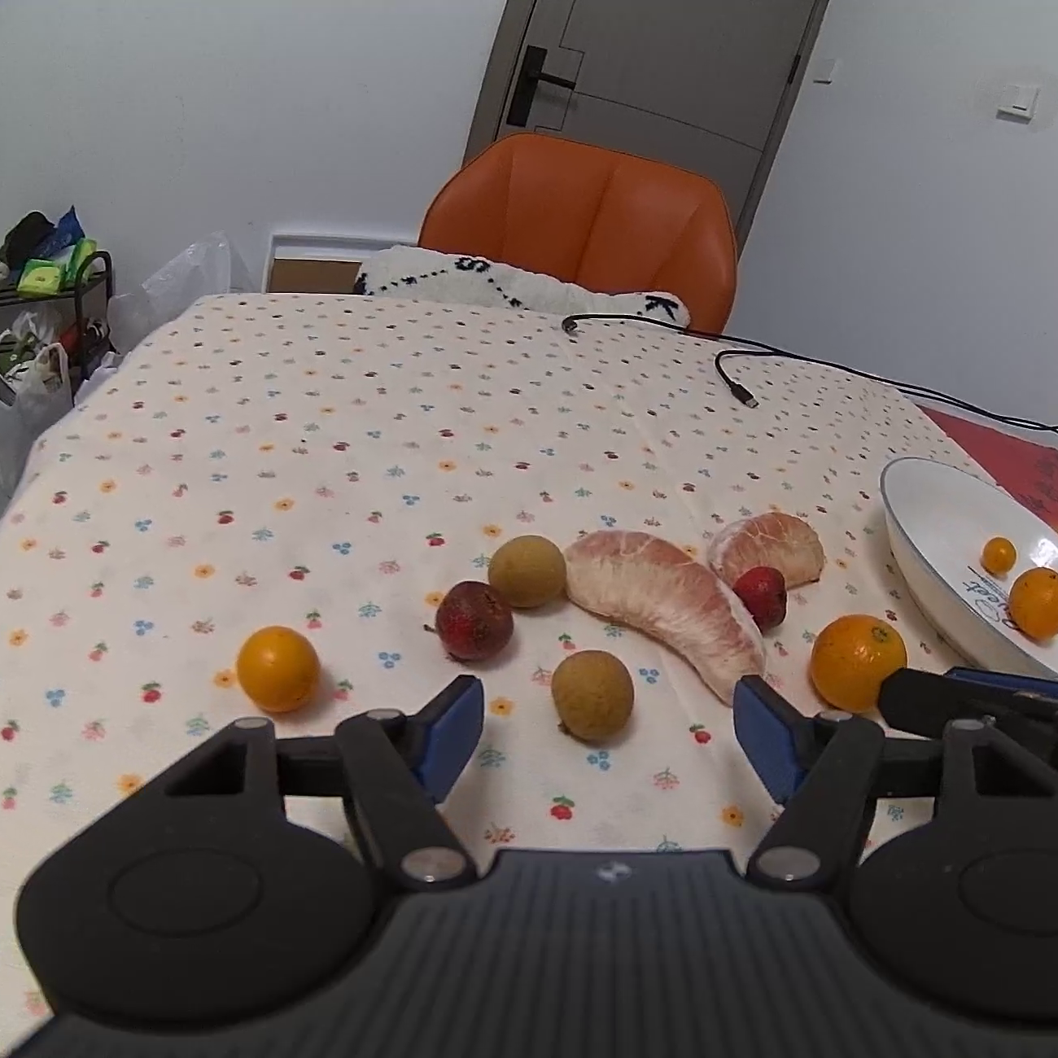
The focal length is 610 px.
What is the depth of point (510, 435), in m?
0.32
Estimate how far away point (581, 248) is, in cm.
87.7
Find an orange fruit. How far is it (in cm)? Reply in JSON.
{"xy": [859, 652], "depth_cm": 20.8}
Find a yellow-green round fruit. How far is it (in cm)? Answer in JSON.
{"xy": [592, 692], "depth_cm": 17.7}
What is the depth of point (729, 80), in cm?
136.1
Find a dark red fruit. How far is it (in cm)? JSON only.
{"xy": [475, 622], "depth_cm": 18.5}
